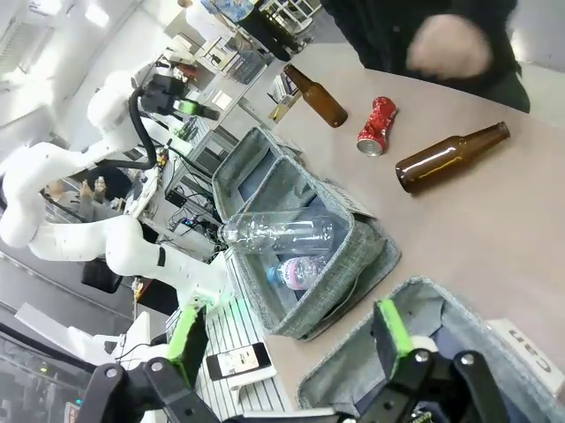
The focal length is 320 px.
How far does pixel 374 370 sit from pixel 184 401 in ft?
1.206

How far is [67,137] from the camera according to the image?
4.614 metres

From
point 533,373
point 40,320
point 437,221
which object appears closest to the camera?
point 533,373

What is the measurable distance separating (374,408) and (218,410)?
83.9 cm

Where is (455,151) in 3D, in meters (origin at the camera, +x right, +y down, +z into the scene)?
(0.254, -0.100, 0.412)

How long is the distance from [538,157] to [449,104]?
21.8cm

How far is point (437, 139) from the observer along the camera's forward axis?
498 mm

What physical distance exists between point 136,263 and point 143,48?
16.979 feet

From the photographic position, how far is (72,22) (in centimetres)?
271.9

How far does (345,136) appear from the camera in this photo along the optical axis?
27.64 inches

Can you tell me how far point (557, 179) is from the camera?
30.6 centimetres

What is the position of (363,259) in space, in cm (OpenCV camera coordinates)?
(11.0, 5.6, 42.2)

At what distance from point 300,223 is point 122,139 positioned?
491mm

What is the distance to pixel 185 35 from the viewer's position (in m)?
4.891

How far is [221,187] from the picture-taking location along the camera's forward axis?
37.09 inches

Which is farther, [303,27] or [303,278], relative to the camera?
[303,27]

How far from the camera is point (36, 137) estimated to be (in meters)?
3.793

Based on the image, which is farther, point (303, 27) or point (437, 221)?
point (303, 27)

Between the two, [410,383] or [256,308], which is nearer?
[410,383]

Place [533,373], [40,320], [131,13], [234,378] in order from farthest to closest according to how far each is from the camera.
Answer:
[131,13]
[40,320]
[234,378]
[533,373]

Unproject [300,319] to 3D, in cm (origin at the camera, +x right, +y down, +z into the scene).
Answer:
(2.6, 14.6, 44.6)

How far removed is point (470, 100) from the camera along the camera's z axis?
47.5cm

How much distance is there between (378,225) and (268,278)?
224mm
